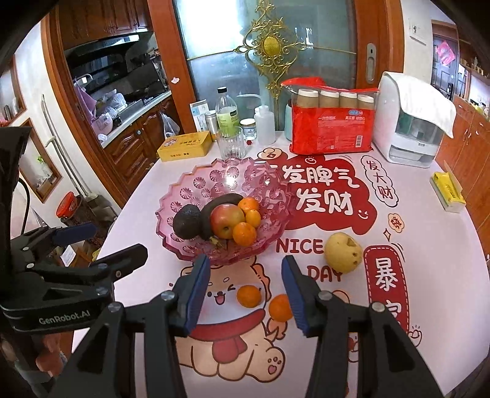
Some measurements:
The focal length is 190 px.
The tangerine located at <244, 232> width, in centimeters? About 4.0 cm, judging by the image.
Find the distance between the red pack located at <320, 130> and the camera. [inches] About 18.1 in.
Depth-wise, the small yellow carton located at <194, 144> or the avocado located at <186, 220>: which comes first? The avocado is the nearer one.
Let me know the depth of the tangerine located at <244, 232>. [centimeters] Estimated at 30.9 cm.
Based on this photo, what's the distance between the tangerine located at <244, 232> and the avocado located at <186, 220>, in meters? Roughly 0.107 m in a straight line.
